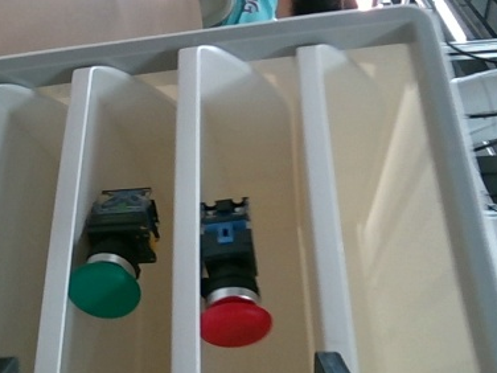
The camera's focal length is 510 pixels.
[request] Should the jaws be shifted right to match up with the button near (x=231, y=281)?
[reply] yes
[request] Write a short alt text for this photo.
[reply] Two mushroom-head push buttons, one green and one red, sit in separate compartments of a pale divided tray.
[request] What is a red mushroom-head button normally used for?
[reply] Stopping a machine
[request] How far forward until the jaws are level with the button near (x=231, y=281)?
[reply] 9.2 cm
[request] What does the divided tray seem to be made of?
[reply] It seems to be made of plastic.
